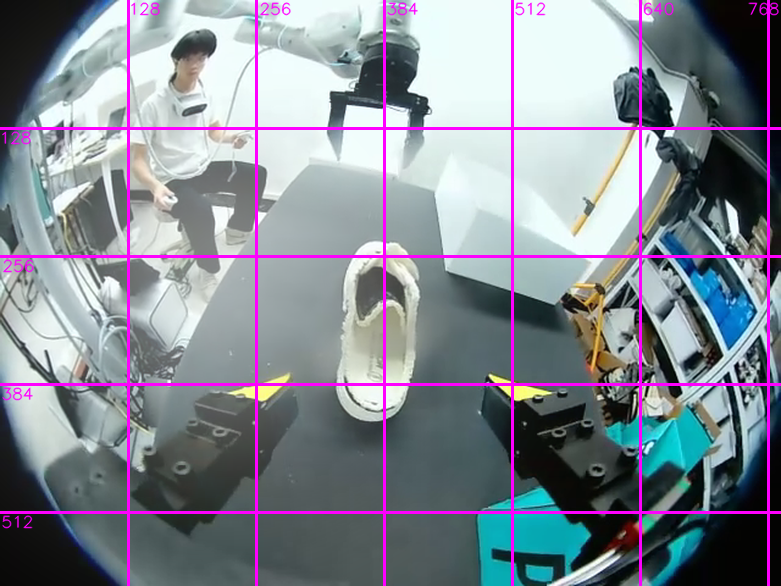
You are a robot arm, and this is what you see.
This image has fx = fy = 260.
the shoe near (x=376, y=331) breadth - 77 mm
